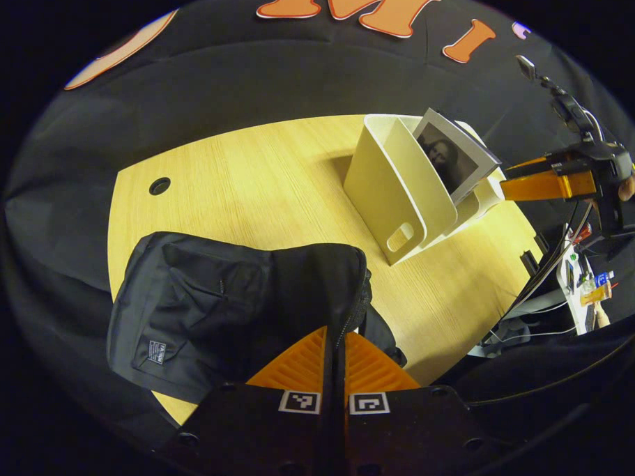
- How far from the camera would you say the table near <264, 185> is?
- The distance from the camera to the table near <264, 185> is 46 centimetres.
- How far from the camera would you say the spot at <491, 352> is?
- The distance from the camera to the spot at <491, 352> is 103 centimetres.
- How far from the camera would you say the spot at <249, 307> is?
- The distance from the camera to the spot at <249, 307> is 30 centimetres.
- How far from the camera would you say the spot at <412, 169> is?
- The distance from the camera to the spot at <412, 169> is 37 centimetres.
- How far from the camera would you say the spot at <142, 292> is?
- The distance from the camera to the spot at <142, 292> is 25 centimetres.
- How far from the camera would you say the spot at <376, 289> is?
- The distance from the camera to the spot at <376, 289> is 38 centimetres.
